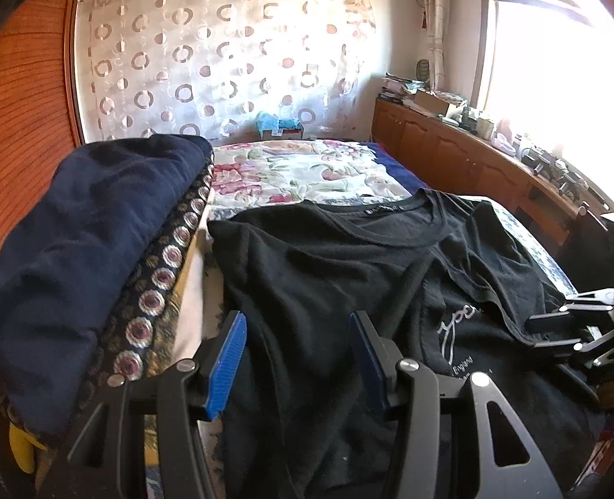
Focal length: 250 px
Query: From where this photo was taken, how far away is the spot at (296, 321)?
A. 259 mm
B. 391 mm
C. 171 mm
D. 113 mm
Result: C
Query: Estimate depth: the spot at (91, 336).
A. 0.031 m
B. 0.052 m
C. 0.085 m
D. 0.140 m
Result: C
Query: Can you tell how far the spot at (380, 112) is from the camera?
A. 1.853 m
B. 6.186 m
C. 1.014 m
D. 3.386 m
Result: A
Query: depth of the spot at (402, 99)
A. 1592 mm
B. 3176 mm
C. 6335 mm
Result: A
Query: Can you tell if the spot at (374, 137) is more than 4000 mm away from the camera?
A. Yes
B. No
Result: B
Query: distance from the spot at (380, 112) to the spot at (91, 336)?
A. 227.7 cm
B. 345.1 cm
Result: A
